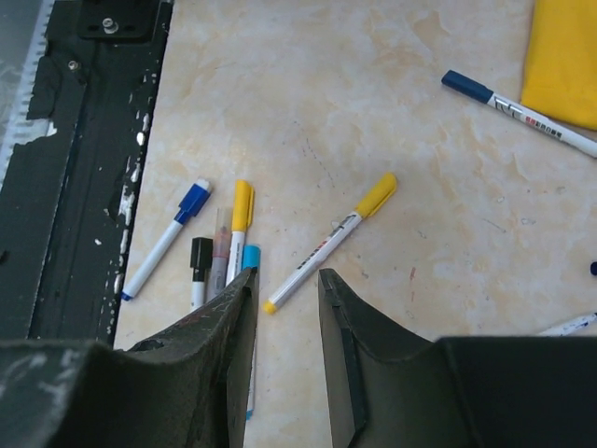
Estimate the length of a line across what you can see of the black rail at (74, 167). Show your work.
Real size ≈ 12.0 cm
Opposite edges: (9, 156), (141, 180)
Apparent size = √((141 - 9)² + (180 - 156)²) = 134 px
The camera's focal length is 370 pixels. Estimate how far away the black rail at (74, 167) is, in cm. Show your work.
Distance = focal length × real size / apparent size = 370 × 12.0 / 134 = 33.1 cm
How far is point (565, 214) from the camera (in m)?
0.277
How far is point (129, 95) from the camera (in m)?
0.328
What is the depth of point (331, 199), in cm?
29.2
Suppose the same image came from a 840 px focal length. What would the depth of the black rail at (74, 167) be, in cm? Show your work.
Distance = focal length × real size / apparent size = 840 × 12.0 / 134 = 75.2 cm
